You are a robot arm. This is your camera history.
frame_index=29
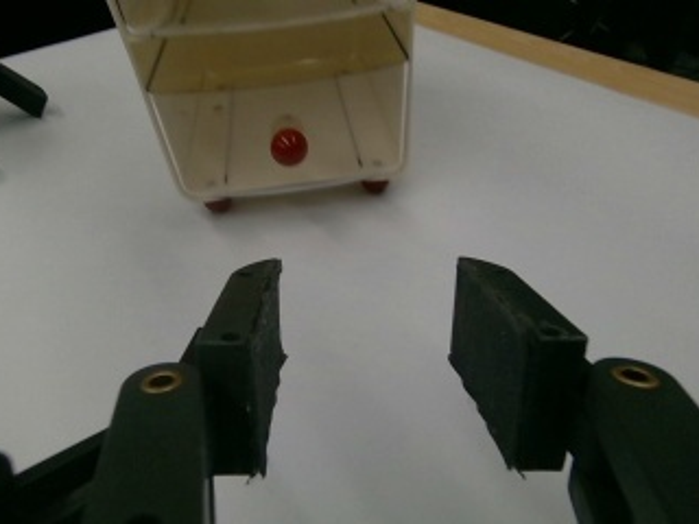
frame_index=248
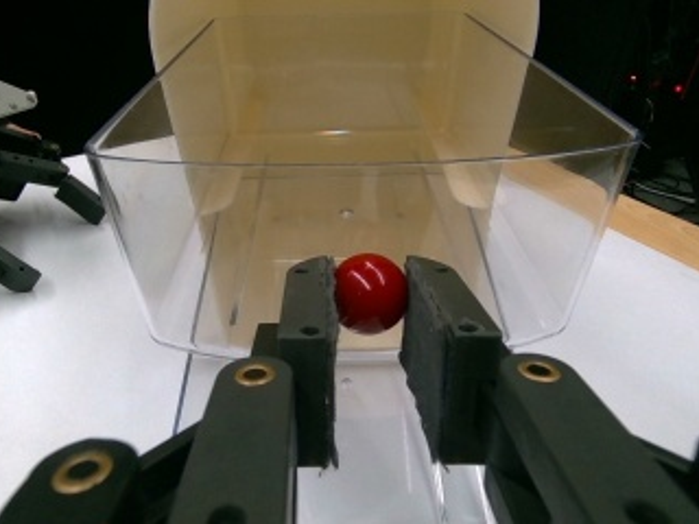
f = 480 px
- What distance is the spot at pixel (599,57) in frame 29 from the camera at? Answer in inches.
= 17.1
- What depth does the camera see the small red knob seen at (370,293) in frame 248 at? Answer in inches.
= 3.9
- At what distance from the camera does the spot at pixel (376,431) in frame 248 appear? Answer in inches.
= 9.1
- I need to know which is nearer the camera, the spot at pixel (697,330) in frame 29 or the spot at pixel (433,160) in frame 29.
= spot at pixel (697,330) in frame 29
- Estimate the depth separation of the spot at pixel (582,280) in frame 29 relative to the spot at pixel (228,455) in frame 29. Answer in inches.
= 6.0
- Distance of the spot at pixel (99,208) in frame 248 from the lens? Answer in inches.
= 14.6
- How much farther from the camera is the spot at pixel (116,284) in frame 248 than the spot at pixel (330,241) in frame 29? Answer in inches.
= 2.6
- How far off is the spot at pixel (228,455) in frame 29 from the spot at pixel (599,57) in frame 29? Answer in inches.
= 19.1
